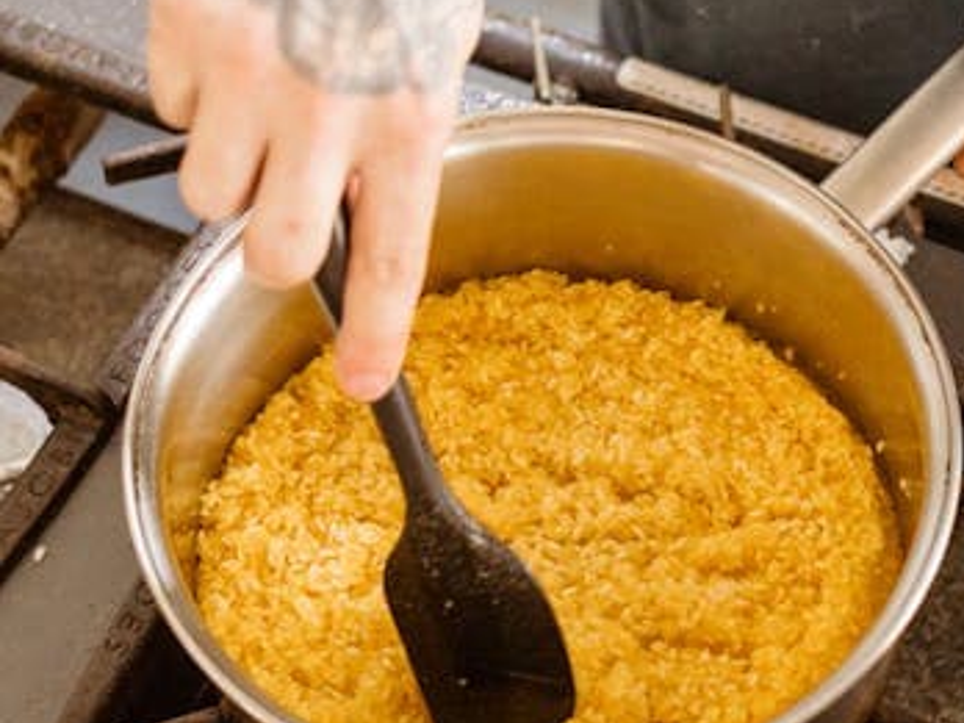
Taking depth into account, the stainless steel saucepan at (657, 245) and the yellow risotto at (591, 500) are 0.096 meters apart.
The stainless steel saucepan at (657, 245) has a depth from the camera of 0.952 meters.
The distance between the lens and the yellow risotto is 0.904 meters.
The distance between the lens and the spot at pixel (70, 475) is 0.917 meters.
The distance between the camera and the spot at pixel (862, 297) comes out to 0.892 meters.
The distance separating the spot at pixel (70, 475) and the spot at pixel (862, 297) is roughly 0.255 meters.
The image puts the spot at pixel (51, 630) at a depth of 0.887 meters.
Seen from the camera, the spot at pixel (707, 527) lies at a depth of 0.897 meters.
